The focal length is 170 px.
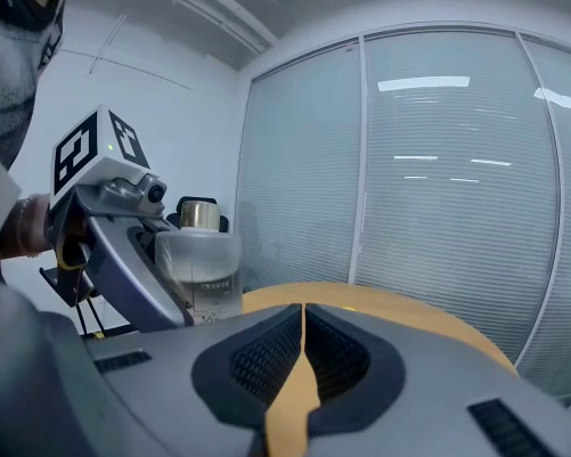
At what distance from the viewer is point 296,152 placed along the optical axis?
1.098m

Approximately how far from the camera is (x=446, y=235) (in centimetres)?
62.0

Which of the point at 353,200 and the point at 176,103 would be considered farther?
the point at 176,103

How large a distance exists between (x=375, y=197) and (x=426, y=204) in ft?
0.860

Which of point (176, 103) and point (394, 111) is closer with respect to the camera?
point (394, 111)

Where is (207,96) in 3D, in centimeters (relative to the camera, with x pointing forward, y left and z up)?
(133.6, 77.4, 124.9)

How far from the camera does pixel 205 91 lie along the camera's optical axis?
131.2 centimetres

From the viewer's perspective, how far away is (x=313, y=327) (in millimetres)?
92

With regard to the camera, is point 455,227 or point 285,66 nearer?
point 455,227

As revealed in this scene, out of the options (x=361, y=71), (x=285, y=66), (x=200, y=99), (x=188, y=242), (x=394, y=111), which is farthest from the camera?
(x=200, y=99)

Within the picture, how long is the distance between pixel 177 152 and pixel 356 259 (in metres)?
1.585

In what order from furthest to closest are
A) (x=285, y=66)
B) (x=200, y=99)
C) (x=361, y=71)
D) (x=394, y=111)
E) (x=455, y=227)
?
(x=200, y=99) > (x=285, y=66) > (x=361, y=71) > (x=394, y=111) > (x=455, y=227)

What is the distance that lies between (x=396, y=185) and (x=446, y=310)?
70.0 centimetres

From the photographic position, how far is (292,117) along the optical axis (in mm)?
1108

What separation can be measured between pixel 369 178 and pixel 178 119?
1.588 meters

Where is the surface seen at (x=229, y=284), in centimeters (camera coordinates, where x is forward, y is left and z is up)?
(13.2, 4.4, -4.4)

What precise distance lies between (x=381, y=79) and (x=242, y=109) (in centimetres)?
123.5

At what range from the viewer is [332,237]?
0.987 meters

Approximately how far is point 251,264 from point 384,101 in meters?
1.487

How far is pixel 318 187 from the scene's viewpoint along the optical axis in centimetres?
101.9

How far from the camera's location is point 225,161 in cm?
155.9

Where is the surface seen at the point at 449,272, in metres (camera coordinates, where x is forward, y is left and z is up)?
(0.612, -0.778, -0.230)

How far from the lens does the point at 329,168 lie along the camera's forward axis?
96.6 centimetres
